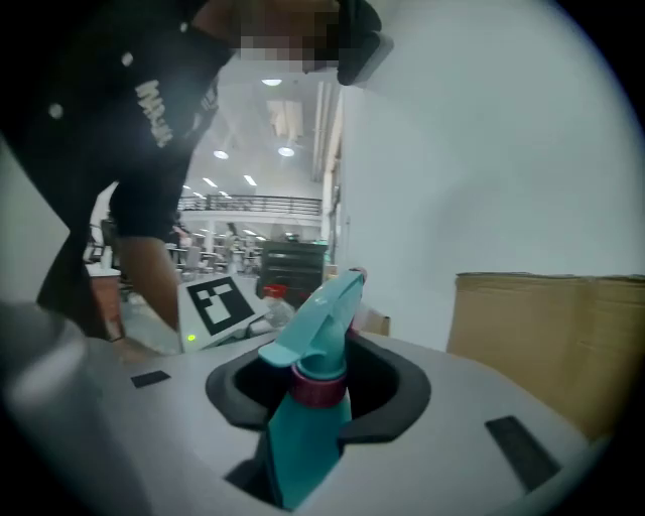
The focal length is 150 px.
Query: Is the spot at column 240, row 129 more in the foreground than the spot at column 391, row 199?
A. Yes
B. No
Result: B.
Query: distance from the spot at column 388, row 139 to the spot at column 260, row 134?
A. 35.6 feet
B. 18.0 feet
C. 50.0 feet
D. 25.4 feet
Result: B.
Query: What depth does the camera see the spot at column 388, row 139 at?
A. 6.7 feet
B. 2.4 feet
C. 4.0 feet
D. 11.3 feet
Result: B.
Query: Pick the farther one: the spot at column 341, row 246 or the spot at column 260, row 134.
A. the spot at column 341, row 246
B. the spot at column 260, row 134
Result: B.
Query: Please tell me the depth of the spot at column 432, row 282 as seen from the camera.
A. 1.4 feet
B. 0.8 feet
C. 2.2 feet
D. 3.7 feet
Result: A.
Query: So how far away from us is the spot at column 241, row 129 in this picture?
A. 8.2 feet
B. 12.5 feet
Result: B.
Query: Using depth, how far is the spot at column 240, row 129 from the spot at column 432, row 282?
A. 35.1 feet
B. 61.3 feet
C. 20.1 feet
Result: C.
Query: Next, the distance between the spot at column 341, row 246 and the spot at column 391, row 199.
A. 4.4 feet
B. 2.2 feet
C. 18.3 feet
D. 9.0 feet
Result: A.
